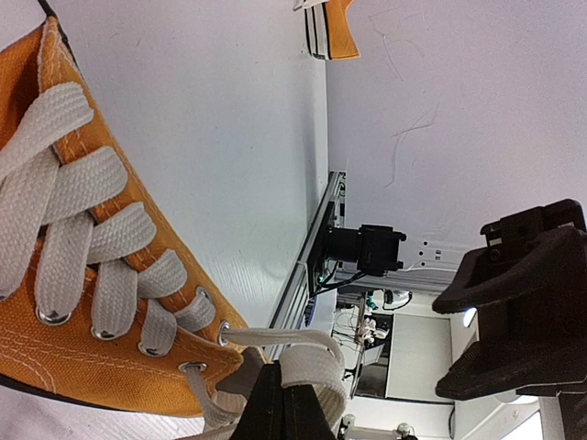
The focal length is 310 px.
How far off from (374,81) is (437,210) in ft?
1.063

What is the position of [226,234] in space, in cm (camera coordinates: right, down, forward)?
(-4.6, 1.5, 23.9)

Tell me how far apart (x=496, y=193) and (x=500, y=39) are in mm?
331

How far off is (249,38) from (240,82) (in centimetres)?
4.4

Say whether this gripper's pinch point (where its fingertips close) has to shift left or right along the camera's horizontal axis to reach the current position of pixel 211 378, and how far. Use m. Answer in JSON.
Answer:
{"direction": "left", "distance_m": 0.026}

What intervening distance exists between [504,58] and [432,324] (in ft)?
12.684

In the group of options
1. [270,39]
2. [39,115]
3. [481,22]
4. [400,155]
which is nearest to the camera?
[39,115]

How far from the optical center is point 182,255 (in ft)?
0.293

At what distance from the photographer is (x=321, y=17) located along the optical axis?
1.223 feet

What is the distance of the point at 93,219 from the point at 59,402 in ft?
0.328

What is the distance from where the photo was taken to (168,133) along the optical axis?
159 mm

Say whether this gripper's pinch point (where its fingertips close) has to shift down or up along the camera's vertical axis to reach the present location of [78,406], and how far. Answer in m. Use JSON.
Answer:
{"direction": "down", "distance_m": 0.035}

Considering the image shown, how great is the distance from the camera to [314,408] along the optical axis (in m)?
0.065

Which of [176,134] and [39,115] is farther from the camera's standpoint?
[176,134]

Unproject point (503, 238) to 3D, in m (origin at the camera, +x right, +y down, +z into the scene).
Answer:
(0.119, 0.013, 0.143)

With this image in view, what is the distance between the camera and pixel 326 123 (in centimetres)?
58.4

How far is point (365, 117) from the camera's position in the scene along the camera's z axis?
0.601 m

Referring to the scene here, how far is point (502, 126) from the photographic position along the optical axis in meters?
0.514

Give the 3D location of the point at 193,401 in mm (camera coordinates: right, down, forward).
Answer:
(-36, 74, 105)

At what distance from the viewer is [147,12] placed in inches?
4.82

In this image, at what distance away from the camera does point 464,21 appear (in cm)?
43.7

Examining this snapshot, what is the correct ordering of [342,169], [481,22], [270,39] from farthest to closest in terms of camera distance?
[342,169] → [481,22] → [270,39]

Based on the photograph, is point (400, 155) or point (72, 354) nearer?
point (72, 354)

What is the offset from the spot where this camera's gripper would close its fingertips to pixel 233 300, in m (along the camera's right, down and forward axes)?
(-0.046, 0.023, 0.169)

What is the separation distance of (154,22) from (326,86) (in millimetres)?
502

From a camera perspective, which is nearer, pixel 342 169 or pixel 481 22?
pixel 481 22

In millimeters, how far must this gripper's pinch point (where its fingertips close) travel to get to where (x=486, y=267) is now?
110
